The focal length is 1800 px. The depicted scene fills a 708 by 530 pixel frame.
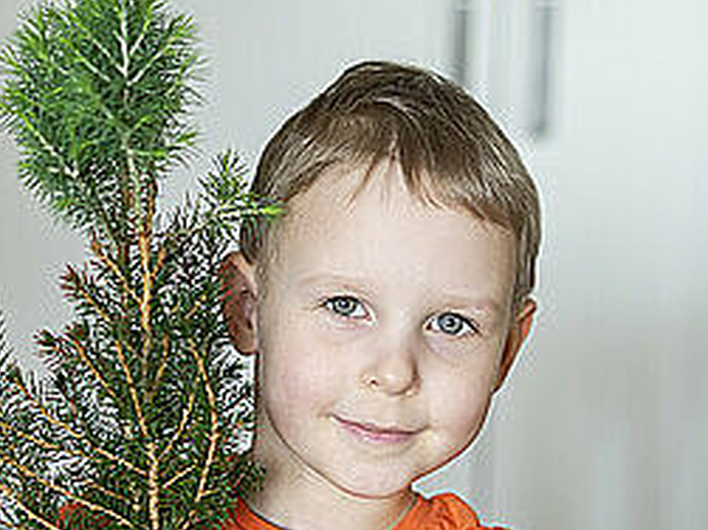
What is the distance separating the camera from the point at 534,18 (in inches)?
82.0

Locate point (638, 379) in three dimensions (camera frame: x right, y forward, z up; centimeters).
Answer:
(33, 213, -13)

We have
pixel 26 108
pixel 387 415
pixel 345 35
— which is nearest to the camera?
pixel 26 108

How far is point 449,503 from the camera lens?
107 centimetres

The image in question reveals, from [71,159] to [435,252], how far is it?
0.95 ft

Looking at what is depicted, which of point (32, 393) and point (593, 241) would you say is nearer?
point (32, 393)

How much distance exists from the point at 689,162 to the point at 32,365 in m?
0.80

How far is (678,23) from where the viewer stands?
6.87ft

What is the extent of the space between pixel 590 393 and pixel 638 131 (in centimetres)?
31

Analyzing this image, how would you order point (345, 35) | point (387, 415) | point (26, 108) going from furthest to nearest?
point (345, 35)
point (387, 415)
point (26, 108)

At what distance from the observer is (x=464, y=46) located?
6.84 ft

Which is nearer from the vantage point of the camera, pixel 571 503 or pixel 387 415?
pixel 387 415

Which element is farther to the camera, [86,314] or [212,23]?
[212,23]

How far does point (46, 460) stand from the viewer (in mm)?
780

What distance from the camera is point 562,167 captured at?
210cm

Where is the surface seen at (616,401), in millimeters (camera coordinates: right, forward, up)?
(306, 2135, -161)

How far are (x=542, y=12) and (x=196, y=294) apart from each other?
138cm

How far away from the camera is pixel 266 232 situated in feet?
3.33

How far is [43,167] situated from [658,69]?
57.8 inches

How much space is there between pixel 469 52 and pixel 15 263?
586 millimetres

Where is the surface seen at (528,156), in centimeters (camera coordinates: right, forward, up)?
(20, 208, 12)

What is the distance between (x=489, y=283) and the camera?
38.3 inches

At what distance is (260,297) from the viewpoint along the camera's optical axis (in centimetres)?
101
